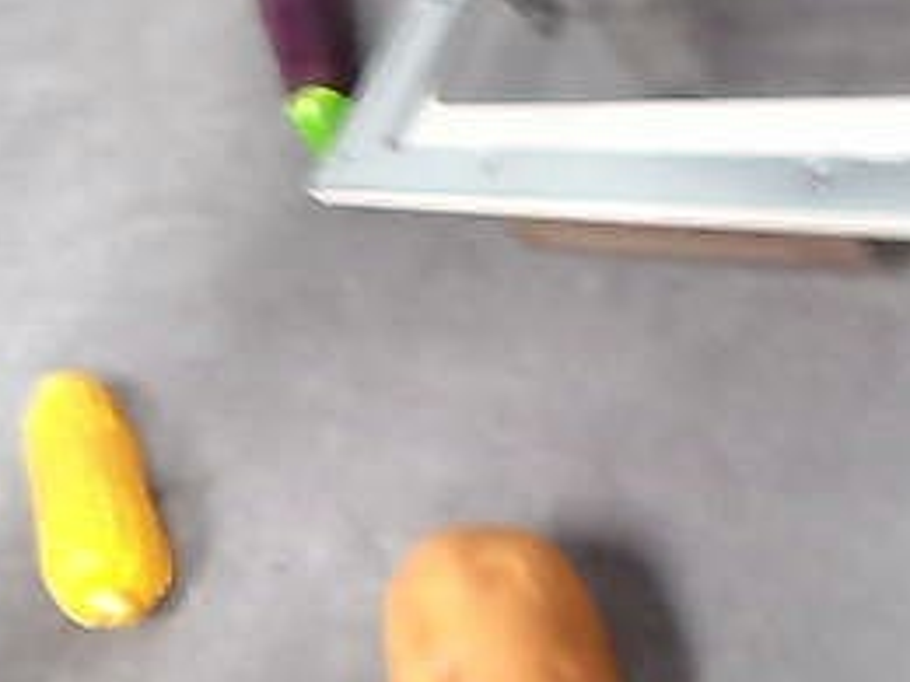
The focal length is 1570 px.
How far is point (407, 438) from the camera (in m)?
0.560
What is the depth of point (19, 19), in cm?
88.8
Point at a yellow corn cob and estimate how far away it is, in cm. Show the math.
Pixel: (106, 557)
Endpoints: (38, 515), (145, 483)
Size in the image = sqrt((145 - 38)**2 + (515 - 483)**2) = 112 px
Physical size ~ 4.3 cm
Depth = focal length * physical size / size in the image = 1570 * 4.3 / 112 = 60.3 cm
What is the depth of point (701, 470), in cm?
47.6
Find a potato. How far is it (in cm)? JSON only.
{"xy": [495, 641], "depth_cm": 42.7}
